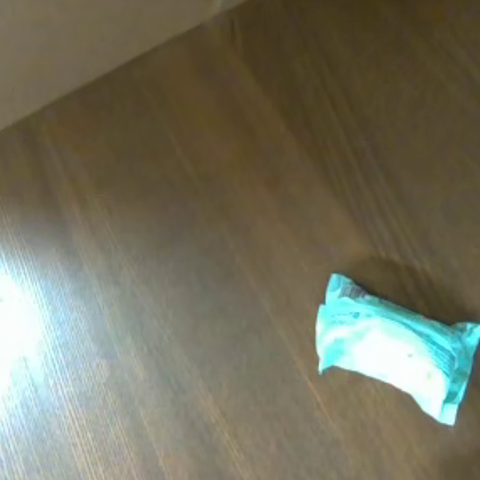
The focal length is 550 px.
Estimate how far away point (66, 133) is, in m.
0.53
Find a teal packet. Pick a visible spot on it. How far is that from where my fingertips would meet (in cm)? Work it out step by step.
Where the fingertips would meet: pixel (276, 422), depth: about 9.5 cm
Teal packet: pixel (383, 343), depth: about 39.0 cm
Forward = object depth - fingertip depth = 39.0 - 9.5 = 29.5 cm
Right of the fingertips: about 7.4 cm
Down from the fingertips: about 4.7 cm
Total distance = sqrt(forward^2 + right^2 + down^2) = sqrt(29.5^2 + 7.4^2 + 4.7^2) = 30.8 cm
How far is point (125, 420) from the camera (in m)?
0.43
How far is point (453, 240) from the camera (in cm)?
44.9
